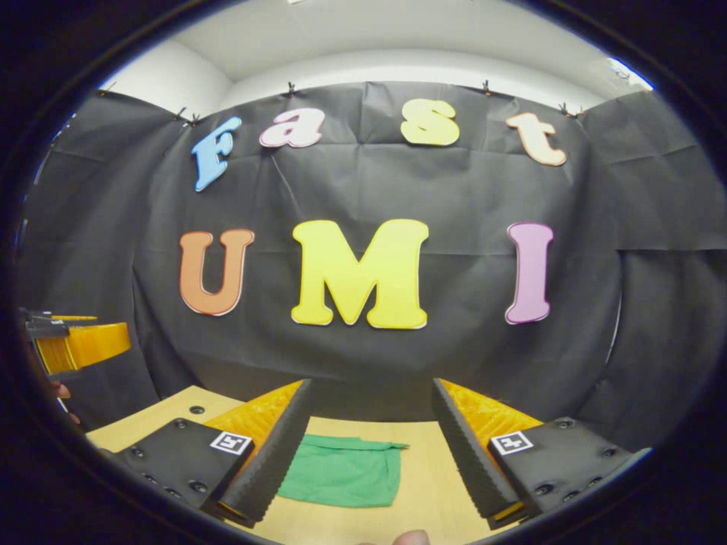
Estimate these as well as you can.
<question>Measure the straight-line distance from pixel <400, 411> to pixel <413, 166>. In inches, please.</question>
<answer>31.0 in</answer>
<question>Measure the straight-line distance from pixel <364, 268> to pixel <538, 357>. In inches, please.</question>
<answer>22.9 in</answer>
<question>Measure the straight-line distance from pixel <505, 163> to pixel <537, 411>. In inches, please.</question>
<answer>36.4 in</answer>
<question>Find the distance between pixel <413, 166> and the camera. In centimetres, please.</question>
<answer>62.6 cm</answer>
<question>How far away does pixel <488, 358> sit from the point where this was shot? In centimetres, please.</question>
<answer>54.7 cm</answer>
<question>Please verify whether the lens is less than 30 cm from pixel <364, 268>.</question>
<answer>no</answer>
